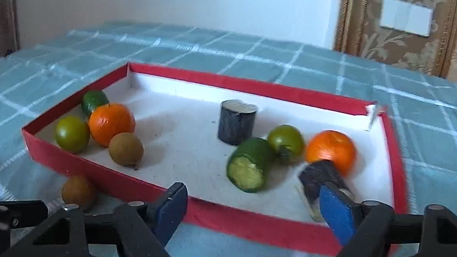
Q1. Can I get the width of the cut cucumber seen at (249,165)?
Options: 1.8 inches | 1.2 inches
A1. 1.2 inches

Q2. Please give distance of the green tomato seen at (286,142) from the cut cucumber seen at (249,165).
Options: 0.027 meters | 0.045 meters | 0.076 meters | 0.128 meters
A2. 0.045 meters

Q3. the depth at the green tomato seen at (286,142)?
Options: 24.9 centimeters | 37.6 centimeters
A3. 24.9 centimeters

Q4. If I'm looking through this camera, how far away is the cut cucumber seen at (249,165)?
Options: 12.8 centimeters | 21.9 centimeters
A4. 21.9 centimeters

